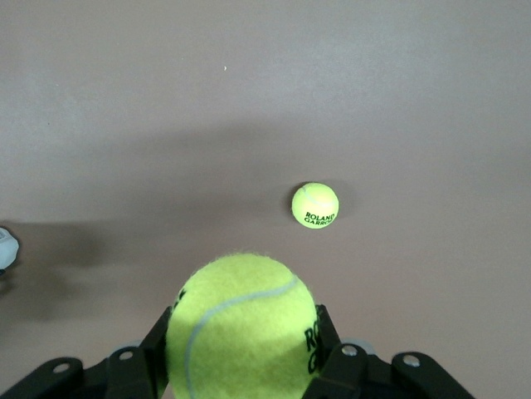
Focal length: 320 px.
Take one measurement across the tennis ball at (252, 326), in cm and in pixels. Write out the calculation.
Physical size ≈ 5.9 cm
Opposite edges: (168, 326), (316, 326)
Size in pixels = 316 - 168 = 148 px
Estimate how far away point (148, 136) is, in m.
0.484
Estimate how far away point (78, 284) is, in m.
0.561
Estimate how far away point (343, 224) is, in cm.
51.7
